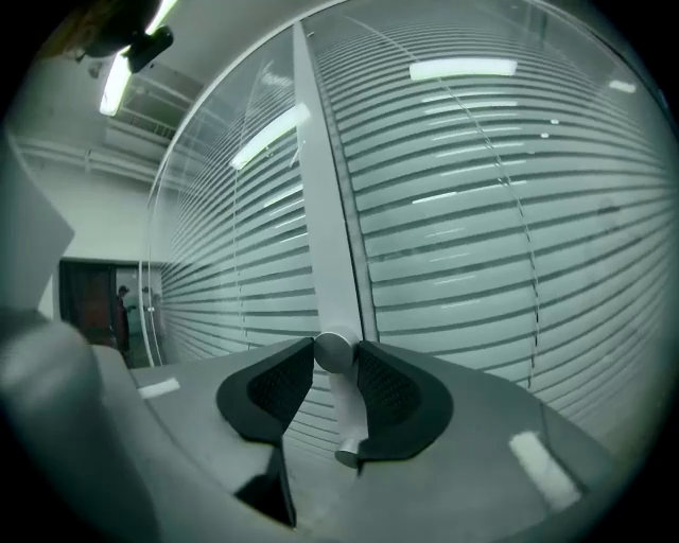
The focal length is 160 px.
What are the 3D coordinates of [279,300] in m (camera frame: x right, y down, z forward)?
(-0.067, 0.037, 0.170)

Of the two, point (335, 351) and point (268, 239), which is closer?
point (335, 351)

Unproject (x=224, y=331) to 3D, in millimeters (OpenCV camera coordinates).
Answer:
(-193, 107, 223)

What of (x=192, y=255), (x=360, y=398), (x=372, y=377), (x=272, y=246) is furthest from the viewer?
(x=192, y=255)

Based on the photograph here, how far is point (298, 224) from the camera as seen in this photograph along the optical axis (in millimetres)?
162

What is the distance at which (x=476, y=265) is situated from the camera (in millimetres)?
94

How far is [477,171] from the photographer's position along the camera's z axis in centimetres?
9.2

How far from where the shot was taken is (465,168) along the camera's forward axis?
0.316ft

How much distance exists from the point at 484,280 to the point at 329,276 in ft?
0.378

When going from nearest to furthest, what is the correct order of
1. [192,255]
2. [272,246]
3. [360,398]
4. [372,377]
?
1. [372,377]
2. [360,398]
3. [272,246]
4. [192,255]

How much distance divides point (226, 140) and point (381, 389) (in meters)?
0.481

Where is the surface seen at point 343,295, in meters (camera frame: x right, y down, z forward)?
(0.002, 0.021, 0.120)

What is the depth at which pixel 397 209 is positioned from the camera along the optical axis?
12.0 centimetres

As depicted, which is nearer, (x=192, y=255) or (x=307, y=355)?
(x=307, y=355)

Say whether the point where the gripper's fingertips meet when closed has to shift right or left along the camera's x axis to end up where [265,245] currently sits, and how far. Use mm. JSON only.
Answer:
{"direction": "left", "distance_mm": 82}

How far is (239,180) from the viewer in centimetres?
21.6

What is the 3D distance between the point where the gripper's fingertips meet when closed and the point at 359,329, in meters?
0.024

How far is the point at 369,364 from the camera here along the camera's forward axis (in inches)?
3.20

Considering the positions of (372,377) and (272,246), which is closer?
(372,377)

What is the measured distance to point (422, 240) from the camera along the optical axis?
4.39 inches

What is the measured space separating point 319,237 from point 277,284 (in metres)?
0.083

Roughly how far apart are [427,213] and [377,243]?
0.149ft

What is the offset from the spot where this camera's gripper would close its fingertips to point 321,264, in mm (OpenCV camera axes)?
(-7, -55, 17)

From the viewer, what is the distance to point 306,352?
0.092 metres

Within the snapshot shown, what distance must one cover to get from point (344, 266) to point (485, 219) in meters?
0.113

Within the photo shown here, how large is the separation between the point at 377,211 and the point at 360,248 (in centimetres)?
3.4

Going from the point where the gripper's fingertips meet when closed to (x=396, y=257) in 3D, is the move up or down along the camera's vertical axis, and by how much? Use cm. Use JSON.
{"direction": "up", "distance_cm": 6.1}
